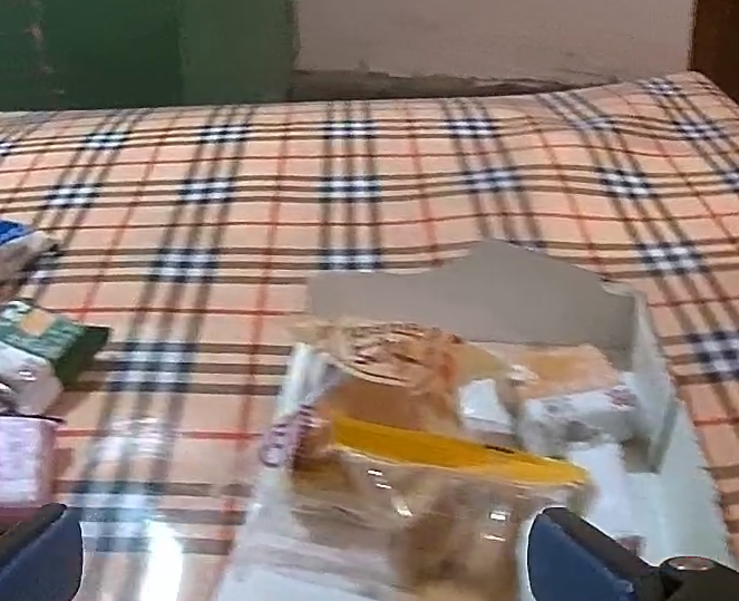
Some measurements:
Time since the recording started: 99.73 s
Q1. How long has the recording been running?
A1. 99.73 s

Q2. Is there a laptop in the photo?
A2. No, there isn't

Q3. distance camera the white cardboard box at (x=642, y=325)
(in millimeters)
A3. 377

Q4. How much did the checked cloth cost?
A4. Can't tell from the photo

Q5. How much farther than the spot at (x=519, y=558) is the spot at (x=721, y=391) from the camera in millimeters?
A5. 151

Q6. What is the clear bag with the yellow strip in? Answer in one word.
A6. Box

